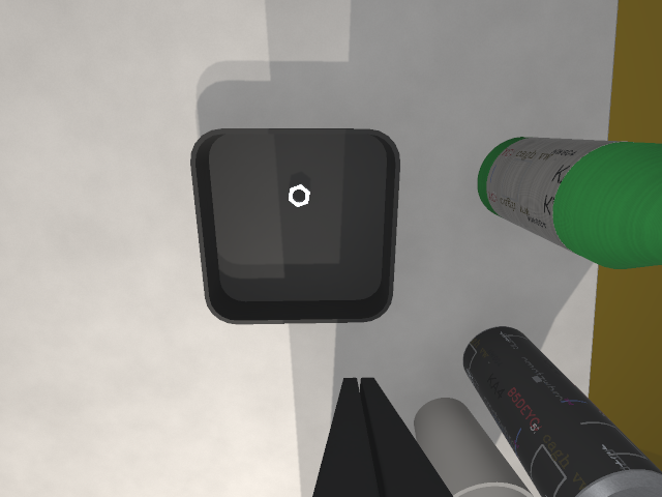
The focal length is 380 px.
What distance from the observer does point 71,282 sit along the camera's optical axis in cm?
26.6

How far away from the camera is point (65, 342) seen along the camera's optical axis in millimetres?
279

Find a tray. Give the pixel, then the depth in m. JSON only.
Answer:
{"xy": [288, 241], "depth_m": 0.259}

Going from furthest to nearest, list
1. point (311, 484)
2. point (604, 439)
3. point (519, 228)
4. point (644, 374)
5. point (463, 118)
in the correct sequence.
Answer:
point (644, 374)
point (311, 484)
point (519, 228)
point (463, 118)
point (604, 439)

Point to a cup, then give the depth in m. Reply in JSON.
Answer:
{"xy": [464, 451], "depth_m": 0.248}

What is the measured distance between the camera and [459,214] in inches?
10.29

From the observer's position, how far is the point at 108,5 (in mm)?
216

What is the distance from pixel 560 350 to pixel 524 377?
91 millimetres

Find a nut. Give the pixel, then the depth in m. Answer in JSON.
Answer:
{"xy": [294, 200], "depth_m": 0.245}

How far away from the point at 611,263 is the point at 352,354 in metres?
0.18

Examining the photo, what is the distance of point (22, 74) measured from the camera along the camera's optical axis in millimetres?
225

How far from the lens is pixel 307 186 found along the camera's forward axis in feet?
0.82

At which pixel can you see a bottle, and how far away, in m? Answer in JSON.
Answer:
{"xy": [580, 196], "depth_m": 0.157}

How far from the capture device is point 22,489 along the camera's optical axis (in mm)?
319

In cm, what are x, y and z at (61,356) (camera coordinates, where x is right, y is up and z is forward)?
(-20.1, -8.0, 28.3)

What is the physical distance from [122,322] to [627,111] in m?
1.26

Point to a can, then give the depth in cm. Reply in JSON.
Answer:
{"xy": [554, 422], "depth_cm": 19.8}

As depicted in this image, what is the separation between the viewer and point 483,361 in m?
0.26

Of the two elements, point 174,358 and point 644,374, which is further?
point 644,374

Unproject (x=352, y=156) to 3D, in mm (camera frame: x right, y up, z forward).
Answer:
(14, 59, 244)

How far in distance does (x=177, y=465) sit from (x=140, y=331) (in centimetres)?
12.7

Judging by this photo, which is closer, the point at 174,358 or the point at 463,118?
the point at 463,118
